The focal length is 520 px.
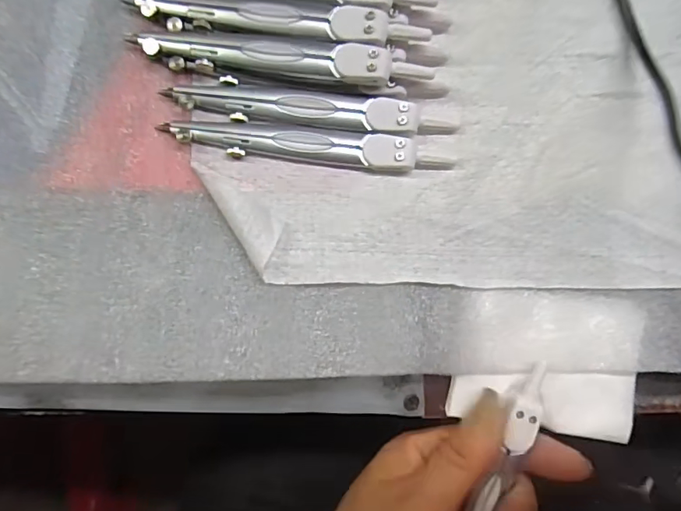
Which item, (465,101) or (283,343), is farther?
(465,101)

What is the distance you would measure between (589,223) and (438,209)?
0.07 meters

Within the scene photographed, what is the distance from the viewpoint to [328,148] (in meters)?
0.23

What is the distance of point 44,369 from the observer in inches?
7.99

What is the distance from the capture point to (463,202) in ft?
0.77

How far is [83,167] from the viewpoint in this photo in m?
0.23

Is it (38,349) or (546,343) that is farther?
(546,343)

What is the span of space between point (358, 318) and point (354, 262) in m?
0.02

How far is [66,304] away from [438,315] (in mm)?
157

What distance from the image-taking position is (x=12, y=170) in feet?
0.73

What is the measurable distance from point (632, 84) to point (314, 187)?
0.512ft

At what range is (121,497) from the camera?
0.80m

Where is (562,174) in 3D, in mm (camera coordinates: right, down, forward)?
(103, -38, 240)

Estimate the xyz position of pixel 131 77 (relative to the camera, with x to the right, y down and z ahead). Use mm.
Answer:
(-93, -79, 229)

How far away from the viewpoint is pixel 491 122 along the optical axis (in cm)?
23.6

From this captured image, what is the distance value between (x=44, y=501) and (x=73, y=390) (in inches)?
24.58

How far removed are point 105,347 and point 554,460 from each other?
199 millimetres

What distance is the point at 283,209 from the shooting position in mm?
223

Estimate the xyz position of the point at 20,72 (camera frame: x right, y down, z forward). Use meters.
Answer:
(-0.141, -0.081, 0.227)

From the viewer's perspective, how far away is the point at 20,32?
226 mm
